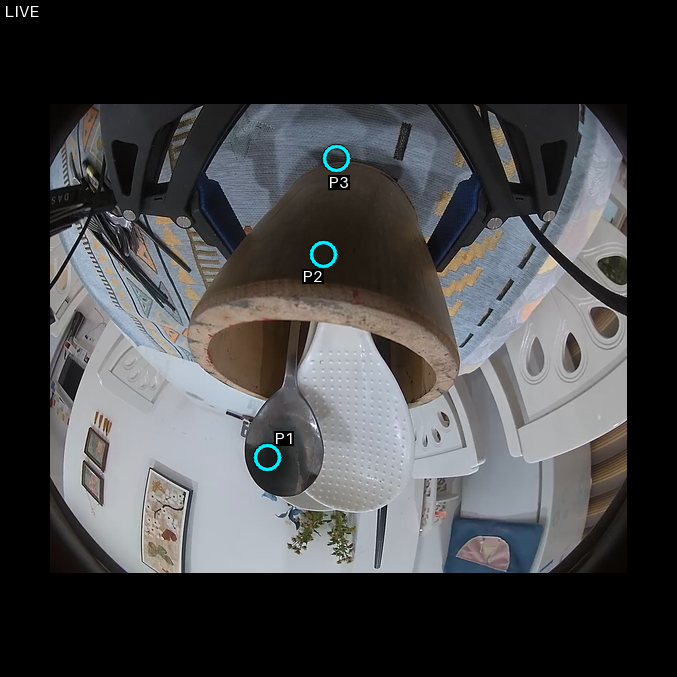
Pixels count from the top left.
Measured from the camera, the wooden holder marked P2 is 1.7 inches away.
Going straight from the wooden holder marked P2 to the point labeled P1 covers 3.4 inches.
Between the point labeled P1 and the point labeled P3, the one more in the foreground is the point labeled P1.
